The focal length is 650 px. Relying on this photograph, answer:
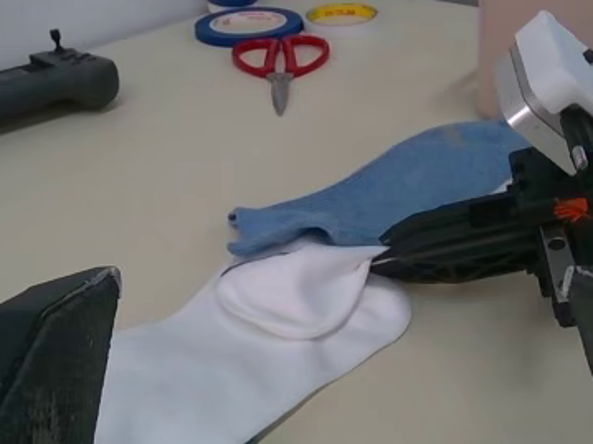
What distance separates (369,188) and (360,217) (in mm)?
32

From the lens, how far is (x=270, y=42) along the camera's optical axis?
625 millimetres

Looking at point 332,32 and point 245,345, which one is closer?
point 245,345

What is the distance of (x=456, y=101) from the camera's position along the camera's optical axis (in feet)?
1.63

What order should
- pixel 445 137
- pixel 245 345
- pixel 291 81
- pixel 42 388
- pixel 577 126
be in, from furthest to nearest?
1. pixel 291 81
2. pixel 445 137
3. pixel 245 345
4. pixel 577 126
5. pixel 42 388

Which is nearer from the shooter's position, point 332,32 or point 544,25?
point 544,25

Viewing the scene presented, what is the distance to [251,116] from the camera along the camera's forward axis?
499 mm

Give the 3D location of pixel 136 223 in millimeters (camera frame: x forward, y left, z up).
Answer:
(380, 94, -1)

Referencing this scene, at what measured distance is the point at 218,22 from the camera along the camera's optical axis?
0.69 meters

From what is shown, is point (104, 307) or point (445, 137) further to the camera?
point (445, 137)

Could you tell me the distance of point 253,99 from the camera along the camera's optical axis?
527mm

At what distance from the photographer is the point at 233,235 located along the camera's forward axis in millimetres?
366

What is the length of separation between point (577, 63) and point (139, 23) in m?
0.60

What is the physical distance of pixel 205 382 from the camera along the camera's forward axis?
0.25 m

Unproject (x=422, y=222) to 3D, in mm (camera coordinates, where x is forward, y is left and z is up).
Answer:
(301, -57, 0)

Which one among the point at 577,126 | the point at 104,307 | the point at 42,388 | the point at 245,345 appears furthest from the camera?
the point at 245,345

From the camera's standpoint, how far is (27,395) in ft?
0.22

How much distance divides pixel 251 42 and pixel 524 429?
476 mm

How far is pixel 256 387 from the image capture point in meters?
0.26

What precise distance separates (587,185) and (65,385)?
18.3 centimetres

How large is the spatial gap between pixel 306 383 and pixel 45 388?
0.659 ft

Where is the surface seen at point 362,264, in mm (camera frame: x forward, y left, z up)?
(306, -30, -20)

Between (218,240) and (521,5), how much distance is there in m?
0.24
